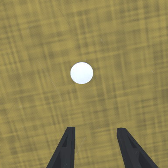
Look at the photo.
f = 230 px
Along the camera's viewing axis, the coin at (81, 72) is 23.3 cm out.
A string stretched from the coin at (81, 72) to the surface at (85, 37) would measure 3.5 cm.
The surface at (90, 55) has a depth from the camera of 22.9 cm.
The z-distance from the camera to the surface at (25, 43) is 22.2 cm.
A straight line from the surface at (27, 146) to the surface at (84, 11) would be 15.6 cm long.
